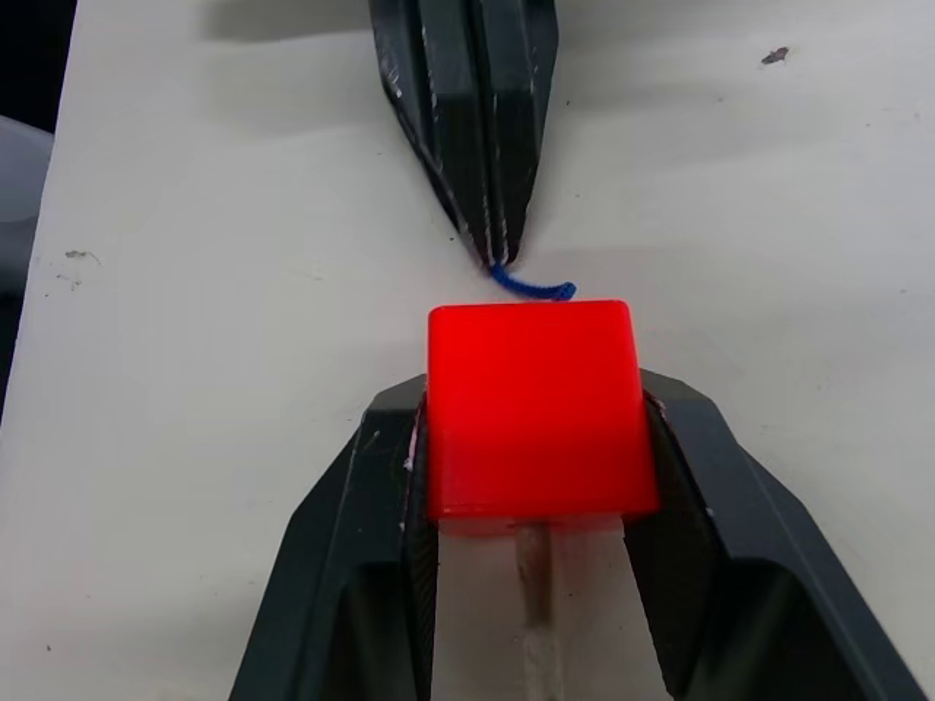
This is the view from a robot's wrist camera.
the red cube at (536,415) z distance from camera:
0.07 meters
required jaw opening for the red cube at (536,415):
0.03 meters
